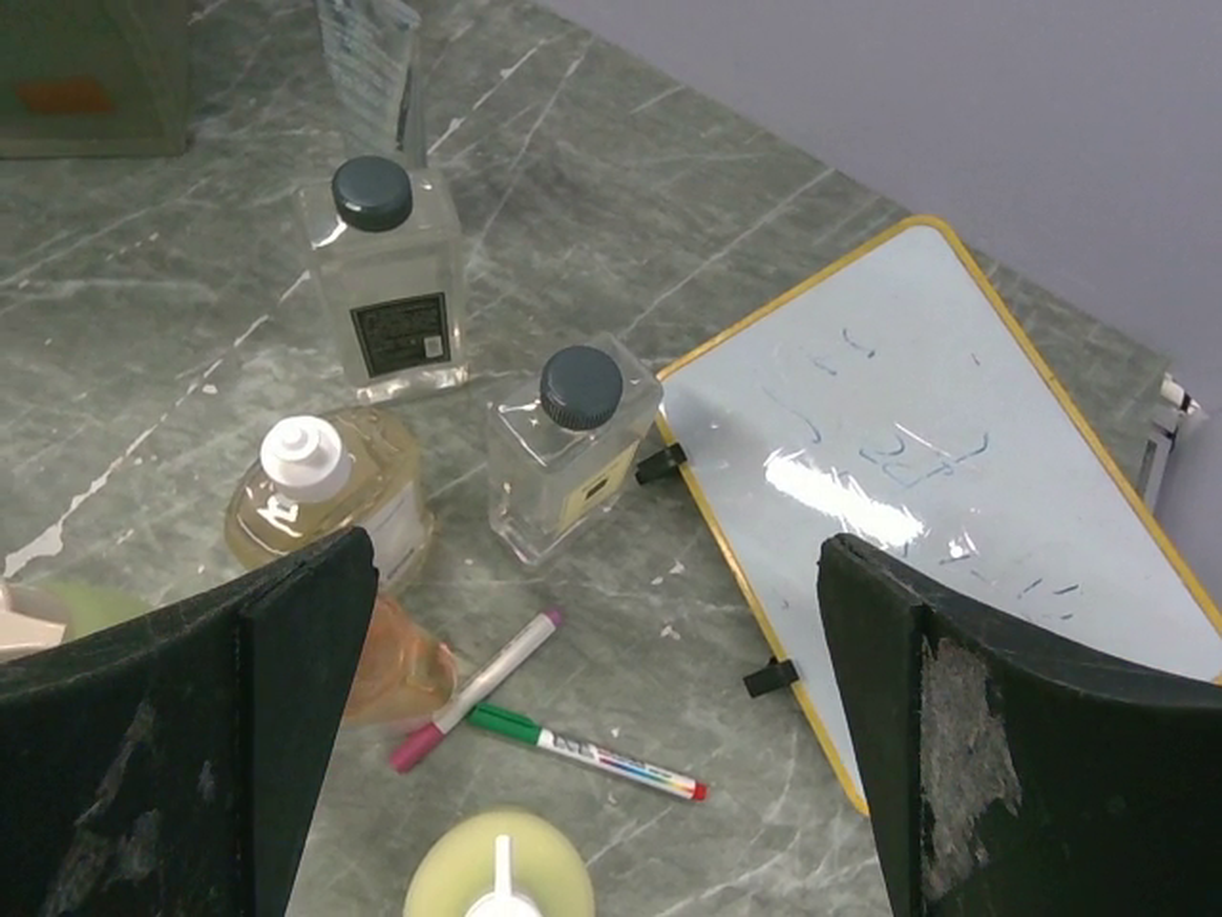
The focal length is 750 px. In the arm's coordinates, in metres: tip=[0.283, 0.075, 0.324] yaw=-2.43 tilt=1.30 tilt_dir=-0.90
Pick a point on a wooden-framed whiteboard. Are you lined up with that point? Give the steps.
Wooden-framed whiteboard: at (881, 405)
Going straight down, the gripper lands at: (537, 697)
Offset right in the picture ≈ 0.190 m
Offset up in the picture ≈ 0.159 m
Picture right, in the arm's axes = (cos(yaw), sin(yaw)) = (cos(-2.43), sin(-2.43)) = (-0.757, -0.653)
Picture up, in the arm's axes = (-sin(yaw), cos(yaw)) = (0.653, -0.757)
Move = offset right × picture right + offset up × picture up = 0.190 × (-0.757, -0.653) + 0.159 × (0.653, -0.757) = (-0.040, -0.244) m
Target = tip + move = (0.283, 0.075) + (-0.040, -0.244) = (0.243, -0.169) m
Length of the move = √((-0.040)² + (-0.244)²) = 0.247 m
Lined up (within 0.02 m)? 0.247 ≥ 0.02, so no
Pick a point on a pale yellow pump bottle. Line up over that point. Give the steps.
Pale yellow pump bottle: at (503, 864)
Going straight down, the gripper lands at: (537, 697)
Offset right in the picture ≈ -0.015 m
Offset up in the picture ≈ -0.071 m
Picture right, in the arm's axes = (cos(yaw), sin(yaw)) = (cos(-2.43), sin(-2.43)) = (-0.757, -0.653)
Picture up, in the arm's axes = (-sin(yaw), cos(yaw)) = (0.653, -0.757)
Move = offset right × picture right + offset up × picture up = -0.015 × (-0.757, -0.653) + (-0.071) × (0.653, -0.757) = (-0.035, 0.064) m
Target = tip + move = (0.283, 0.075) + (-0.035, 0.064) = (0.248, 0.139) m
Length of the move = √((-0.035)² + 0.064²) = 0.073 m
Lined up before moving (within 0.02 m)? 0.073 ≥ 0.02, so no
